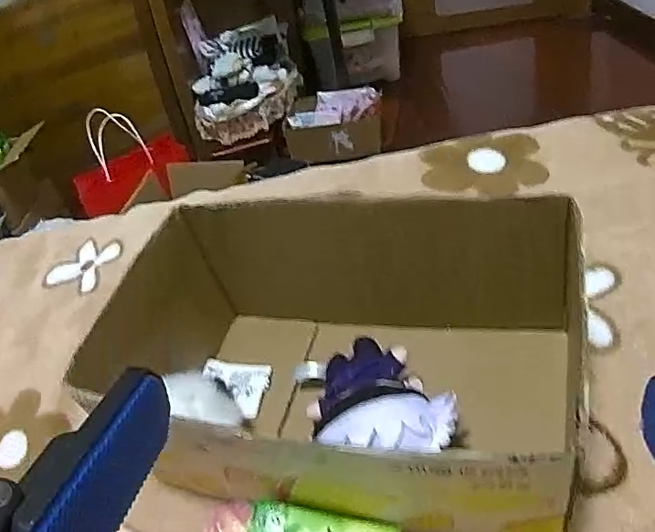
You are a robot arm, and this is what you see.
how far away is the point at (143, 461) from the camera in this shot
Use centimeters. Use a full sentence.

The estimated depth of the point at (143, 461) from the camera is 9.8 centimetres.

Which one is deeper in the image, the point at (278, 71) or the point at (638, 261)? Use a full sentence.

Of the point at (638, 261) and the point at (278, 71), the more distant from the viewpoint is the point at (278, 71).

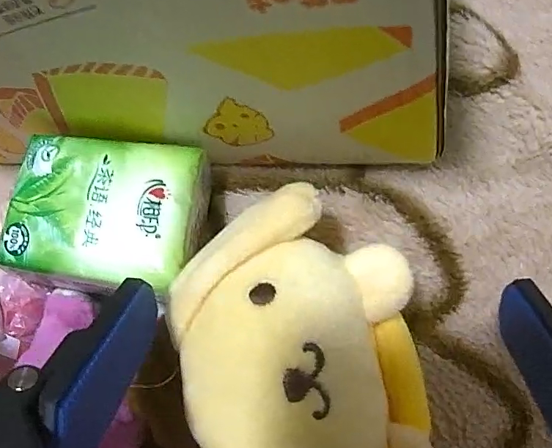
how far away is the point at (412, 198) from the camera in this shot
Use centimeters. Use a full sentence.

The estimated depth of the point at (412, 198) from the camera is 14.6 centimetres.

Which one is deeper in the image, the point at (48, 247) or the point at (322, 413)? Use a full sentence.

Of the point at (322, 413) and the point at (48, 247), the more distant from the viewpoint is the point at (48, 247).

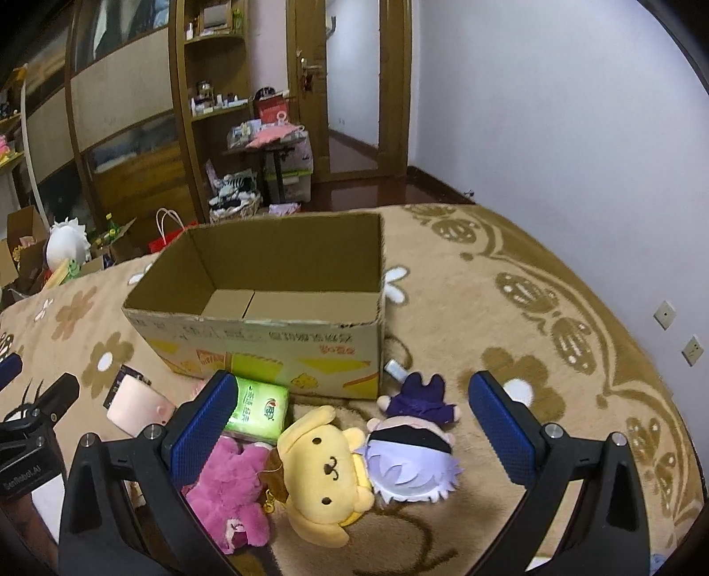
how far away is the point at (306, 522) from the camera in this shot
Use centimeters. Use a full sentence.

The estimated depth of the point at (306, 522) from the camera is 14.1 centimetres.

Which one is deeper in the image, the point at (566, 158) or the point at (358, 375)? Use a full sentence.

Of the point at (358, 375) and the point at (566, 158), the more distant from the viewpoint is the point at (566, 158).

